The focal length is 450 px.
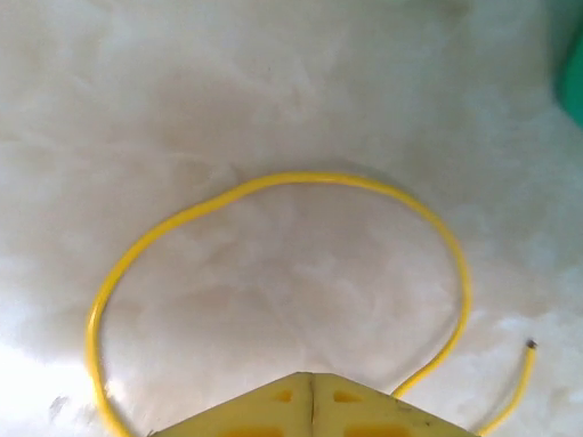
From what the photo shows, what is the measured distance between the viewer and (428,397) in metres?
0.161

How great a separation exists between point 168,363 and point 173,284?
22 mm

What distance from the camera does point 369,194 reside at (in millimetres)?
134

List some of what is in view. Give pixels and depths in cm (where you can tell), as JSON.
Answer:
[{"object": "table", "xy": [118, 86], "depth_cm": 10.4}, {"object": "yellow cable", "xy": [290, 178]}]

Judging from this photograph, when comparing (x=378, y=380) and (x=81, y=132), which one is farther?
(x=378, y=380)

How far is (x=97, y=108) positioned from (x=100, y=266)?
3.7cm

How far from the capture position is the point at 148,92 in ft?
0.350

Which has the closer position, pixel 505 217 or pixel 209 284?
pixel 209 284

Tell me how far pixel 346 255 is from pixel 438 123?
5.0cm

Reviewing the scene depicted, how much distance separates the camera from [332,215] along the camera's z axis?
0.131m

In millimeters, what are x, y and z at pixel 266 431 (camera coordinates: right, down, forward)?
(-4, 34, 71)

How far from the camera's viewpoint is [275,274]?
0.420ft

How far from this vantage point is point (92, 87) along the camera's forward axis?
0.336 ft

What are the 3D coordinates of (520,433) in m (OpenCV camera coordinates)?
(0.099, 0.093, 0.186)

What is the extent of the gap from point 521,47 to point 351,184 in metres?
0.076

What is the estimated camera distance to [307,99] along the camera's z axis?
4.78 inches

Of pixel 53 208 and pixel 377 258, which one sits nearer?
pixel 53 208

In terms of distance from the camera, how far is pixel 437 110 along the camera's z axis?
13.7 cm
